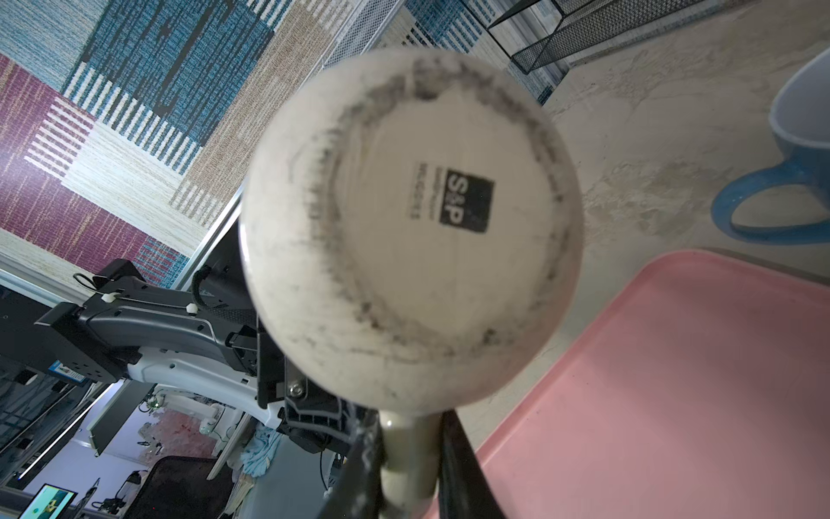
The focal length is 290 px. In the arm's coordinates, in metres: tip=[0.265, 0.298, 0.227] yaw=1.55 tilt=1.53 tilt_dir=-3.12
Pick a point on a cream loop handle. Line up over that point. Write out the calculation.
Cream loop handle: at (407, 444)
Where the gripper would land: below the image
Gap right in the image ~ 0.017 m
Gap up in the image ~ -0.019 m, after correcting for the viewing angle (in raw pixels, the point is above the landing spot)
Image right, in the arm's axes = (cos(yaw), sin(yaw)) = (cos(1.55), sin(1.55)) = (0.021, 1.000)
Image up, in the arm's axes = (-sin(yaw), cos(yaw)) = (-1.000, 0.021)
Move = gap right * image right + gap up * image up = 0.017 * (0.021, 1.000) + (-0.019) * (-1.000, 0.021) = (0.019, 0.017) m
New position = tip + move = (0.265, 0.298) + (0.019, 0.017) = (0.284, 0.315) m
Distance to move = sqrt(0.019**2 + 0.017**2) = 0.025 m
Lined up before the move (within 0.02 m)? 0.025 >= 0.02, so no
